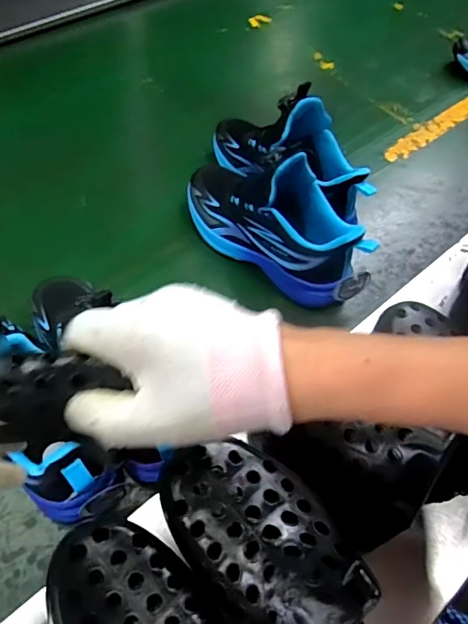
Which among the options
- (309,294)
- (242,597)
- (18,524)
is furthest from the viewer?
(309,294)

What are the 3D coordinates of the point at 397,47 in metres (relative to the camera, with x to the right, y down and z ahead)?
(0.331, -0.537, 1.006)

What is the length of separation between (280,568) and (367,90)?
86.0 centimetres

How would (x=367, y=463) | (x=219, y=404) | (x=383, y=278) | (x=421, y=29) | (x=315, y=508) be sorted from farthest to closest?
(x=421, y=29)
(x=383, y=278)
(x=367, y=463)
(x=315, y=508)
(x=219, y=404)

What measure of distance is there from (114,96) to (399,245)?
1.933 ft

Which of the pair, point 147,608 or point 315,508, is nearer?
point 147,608

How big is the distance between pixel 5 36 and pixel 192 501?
3.000ft

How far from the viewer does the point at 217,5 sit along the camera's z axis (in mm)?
1036

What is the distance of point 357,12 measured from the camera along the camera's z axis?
3.560 feet

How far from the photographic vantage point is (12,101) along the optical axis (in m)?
0.85

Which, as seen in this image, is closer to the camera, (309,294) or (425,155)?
(309,294)

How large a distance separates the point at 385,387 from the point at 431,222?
0.56 meters

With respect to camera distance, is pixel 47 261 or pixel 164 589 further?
pixel 47 261

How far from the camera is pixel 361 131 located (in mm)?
837

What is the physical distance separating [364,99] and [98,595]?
2.850ft

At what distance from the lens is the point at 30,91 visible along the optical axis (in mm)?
860

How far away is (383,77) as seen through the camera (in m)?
0.93

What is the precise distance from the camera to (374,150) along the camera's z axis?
0.81 meters

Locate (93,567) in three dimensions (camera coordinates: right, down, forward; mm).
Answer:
(-81, 147, 286)

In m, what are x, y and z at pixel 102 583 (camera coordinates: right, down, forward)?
(-0.075, 0.155, 0.284)

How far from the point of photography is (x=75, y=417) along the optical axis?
24.3 cm

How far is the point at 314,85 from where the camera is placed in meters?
0.92

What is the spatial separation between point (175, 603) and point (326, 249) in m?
0.37
